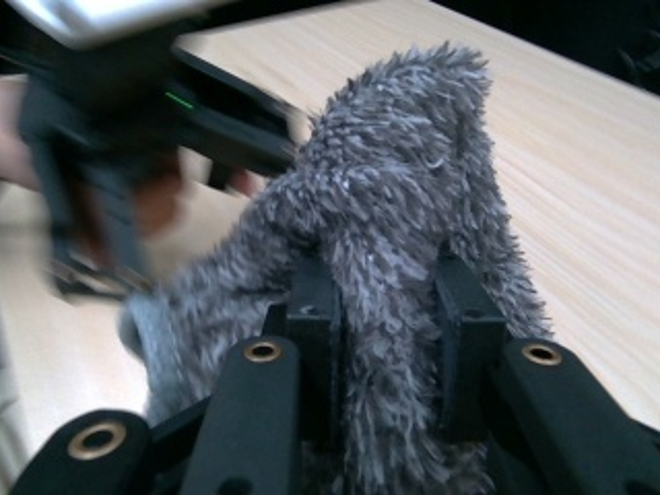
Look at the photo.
Work out whether the surface at [254, 275] or the surface at [345, 58] is the more distant one. Answer in a sentence.
Between the surface at [254, 275] and the surface at [345, 58], the object deeper in the scene is the surface at [345, 58].
What distance separates the grey cloth seen at [399, 186] from the camera? Answer in a sentence.
Looking through the camera, the grey cloth seen at [399, 186] is about 83 mm away.
What is the distance between the camera and the surface at [372, 248]? Answer in a sentence.
The surface at [372, 248] lies at roughly 82 mm from the camera.
How far is the surface at [122, 232] from where the picture was taken? Answer in a sentence.
In camera coordinates, the surface at [122, 232] has a depth of 155 mm.
Could you estimate how far the surface at [161, 135] is from the camera? Answer in a sentence.
The range from the camera to the surface at [161, 135] is 179 mm.
